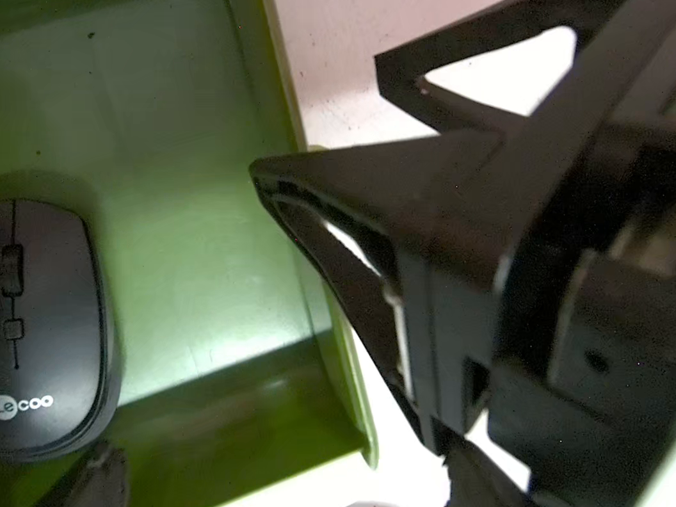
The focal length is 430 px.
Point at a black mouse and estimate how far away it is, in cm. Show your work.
Position in the image: (31, 370)
Endpoints: (0, 202), (46, 459)
Size in pixels = √((46 - 0)² + (459 - 202)²) = 261 px
True size ≈ 9.6 cm
Depth = focal length · true size / size in pixels = 430 · 9.6 / 261 = 15.8 cm
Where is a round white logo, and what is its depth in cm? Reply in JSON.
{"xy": [5, 406], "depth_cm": 16.3}
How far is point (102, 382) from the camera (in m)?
0.169
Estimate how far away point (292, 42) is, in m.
0.185
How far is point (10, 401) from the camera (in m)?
0.163
